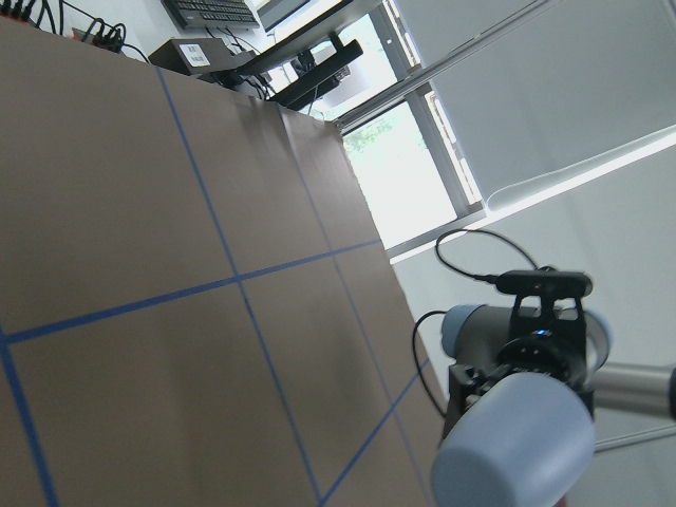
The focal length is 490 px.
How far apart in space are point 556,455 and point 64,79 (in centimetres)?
71.3

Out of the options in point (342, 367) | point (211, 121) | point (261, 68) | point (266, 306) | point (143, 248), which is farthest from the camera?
point (261, 68)

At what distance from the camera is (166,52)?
1006 mm

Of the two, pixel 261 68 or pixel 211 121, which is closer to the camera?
pixel 211 121

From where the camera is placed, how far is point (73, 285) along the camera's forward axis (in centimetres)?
55.2

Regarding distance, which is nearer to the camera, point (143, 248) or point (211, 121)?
point (143, 248)

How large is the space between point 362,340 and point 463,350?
0.54m

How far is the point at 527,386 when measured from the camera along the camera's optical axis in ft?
1.27

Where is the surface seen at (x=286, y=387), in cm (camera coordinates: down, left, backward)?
(22.4, 8.7, -83.5)

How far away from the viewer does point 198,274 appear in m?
0.74

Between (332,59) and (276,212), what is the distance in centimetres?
46.8

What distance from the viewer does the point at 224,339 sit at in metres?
0.74

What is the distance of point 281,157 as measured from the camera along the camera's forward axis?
3.756ft

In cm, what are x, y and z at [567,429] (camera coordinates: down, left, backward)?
(13.0, -17.1, -36.6)

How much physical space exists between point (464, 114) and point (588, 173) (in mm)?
664

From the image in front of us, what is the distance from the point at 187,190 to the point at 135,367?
1.045 feet

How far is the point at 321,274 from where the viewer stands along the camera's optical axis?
1.10 metres

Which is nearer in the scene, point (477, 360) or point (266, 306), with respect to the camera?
point (477, 360)

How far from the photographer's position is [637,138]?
2239mm

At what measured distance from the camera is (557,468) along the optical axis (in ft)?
1.15

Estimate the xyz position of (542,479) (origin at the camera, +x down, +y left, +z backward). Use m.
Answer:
(0.156, -0.142, -0.340)

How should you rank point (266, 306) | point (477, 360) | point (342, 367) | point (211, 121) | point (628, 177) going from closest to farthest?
1. point (477, 360)
2. point (266, 306)
3. point (211, 121)
4. point (342, 367)
5. point (628, 177)

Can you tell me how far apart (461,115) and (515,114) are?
0.27 metres
